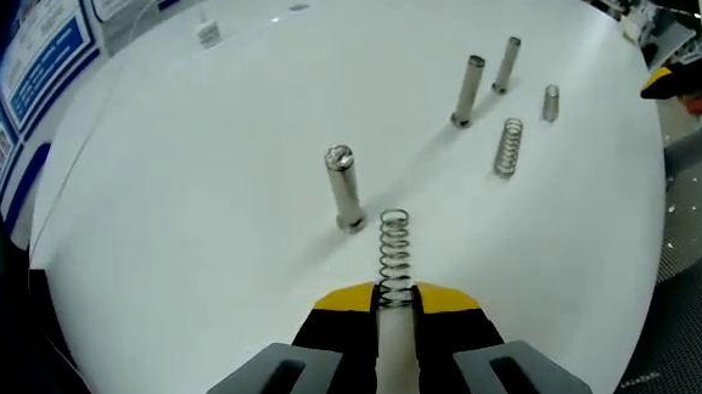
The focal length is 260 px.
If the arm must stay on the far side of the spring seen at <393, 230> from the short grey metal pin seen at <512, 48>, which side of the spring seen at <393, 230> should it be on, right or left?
left
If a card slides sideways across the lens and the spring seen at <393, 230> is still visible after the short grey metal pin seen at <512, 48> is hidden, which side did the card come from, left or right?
right
